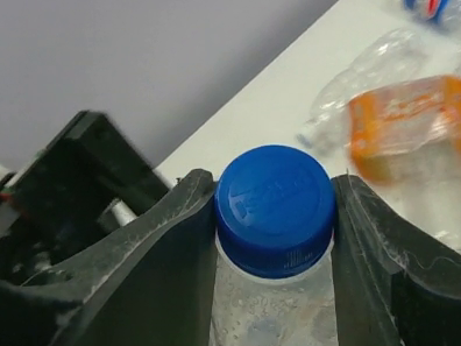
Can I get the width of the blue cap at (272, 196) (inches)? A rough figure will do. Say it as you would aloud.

one inch

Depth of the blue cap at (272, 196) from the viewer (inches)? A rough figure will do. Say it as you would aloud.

five inches

